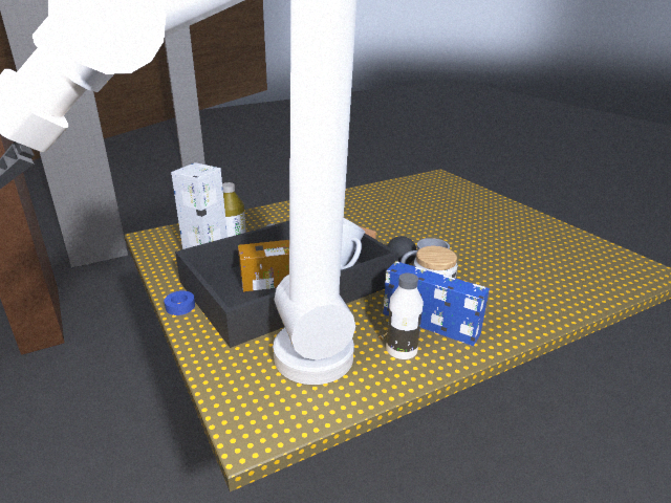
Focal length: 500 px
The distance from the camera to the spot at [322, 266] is 715 mm.
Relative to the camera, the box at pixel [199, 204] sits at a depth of 1033 mm.
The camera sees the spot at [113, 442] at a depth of 1403 mm.
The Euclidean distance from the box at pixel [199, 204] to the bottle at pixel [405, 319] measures 503 mm.
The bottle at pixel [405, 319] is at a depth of 806 mm.
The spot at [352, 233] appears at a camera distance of 1007 mm.
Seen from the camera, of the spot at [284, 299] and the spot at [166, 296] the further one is the spot at [166, 296].
